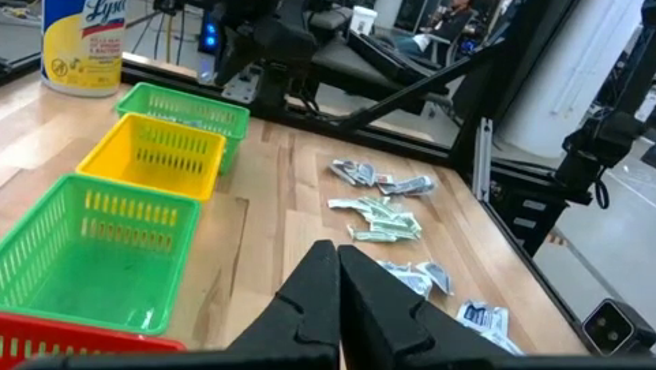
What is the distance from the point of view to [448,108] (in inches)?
33.03

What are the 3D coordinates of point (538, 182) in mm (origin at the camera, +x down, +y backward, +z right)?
(-5, -856, 395)

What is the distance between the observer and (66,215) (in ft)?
1.133

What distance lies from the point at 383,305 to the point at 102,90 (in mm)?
666

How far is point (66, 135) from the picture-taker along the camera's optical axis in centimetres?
50.5

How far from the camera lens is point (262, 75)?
0.733 m

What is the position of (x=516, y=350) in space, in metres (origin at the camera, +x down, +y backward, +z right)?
(0.157, -0.430, 0.179)

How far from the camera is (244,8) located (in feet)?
1.576

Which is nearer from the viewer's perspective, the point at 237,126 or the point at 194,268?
the point at 194,268

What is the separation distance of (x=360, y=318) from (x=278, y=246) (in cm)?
38.8

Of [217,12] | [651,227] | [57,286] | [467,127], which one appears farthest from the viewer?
[651,227]

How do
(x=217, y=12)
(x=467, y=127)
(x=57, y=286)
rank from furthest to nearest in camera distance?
(x=467, y=127) > (x=217, y=12) > (x=57, y=286)

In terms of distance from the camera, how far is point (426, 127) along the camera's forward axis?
0.883 m

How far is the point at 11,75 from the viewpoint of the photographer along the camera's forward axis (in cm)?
57.7

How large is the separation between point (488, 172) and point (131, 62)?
0.644 m

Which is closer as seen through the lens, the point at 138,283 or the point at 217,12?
the point at 138,283

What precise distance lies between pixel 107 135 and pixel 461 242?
0.446 meters

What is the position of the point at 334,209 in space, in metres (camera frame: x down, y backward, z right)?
(0.031, -0.564, 0.008)

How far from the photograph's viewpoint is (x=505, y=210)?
86.9cm

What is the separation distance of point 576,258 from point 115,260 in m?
2.711

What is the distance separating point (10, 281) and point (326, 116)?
22.84 inches

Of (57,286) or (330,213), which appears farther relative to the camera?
(330,213)

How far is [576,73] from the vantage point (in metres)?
3.679
